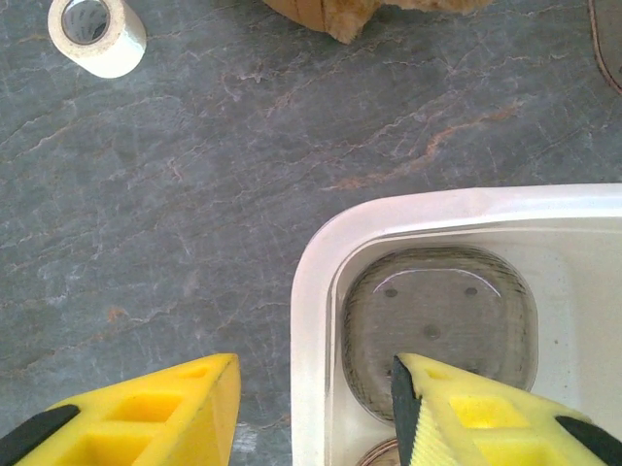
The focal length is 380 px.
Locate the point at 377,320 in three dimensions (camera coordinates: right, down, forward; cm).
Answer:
(6.0, 7.4, 32.3)

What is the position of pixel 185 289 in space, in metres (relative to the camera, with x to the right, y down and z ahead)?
(-0.107, 0.050, 0.338)

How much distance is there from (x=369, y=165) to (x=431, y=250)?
88 mm

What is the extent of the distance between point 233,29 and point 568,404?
422 millimetres

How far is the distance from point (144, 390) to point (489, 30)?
14.48 inches

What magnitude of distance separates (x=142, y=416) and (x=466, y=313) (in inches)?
11.65

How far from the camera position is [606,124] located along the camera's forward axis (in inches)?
12.21

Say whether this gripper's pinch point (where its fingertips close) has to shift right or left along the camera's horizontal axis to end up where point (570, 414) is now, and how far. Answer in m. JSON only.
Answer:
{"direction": "right", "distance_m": 0.043}

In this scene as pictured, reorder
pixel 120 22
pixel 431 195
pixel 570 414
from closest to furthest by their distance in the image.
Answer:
pixel 570 414 → pixel 431 195 → pixel 120 22

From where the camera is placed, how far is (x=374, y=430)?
32.2cm

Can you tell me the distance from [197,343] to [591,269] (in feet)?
1.06

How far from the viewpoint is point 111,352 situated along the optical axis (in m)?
0.34

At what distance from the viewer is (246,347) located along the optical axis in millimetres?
333

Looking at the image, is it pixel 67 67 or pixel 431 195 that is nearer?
pixel 431 195

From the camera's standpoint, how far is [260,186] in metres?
0.33

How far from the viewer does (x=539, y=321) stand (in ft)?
1.01

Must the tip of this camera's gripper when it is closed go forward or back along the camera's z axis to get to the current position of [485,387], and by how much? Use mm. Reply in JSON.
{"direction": "back", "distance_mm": 21}

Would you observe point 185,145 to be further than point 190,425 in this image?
Yes

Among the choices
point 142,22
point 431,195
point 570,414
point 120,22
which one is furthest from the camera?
point 142,22

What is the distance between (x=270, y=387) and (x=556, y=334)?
0.786 ft

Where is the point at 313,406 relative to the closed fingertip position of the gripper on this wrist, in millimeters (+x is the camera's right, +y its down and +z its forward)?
(2, 40, 72)

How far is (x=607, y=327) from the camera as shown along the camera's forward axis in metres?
0.28

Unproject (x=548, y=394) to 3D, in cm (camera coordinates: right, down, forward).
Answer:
(19.9, 13.2, 31.0)

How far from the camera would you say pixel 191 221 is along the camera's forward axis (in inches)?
13.31

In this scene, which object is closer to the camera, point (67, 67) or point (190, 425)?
point (190, 425)

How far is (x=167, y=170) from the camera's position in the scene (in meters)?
0.34

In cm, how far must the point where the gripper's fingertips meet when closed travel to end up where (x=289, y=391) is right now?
25.7
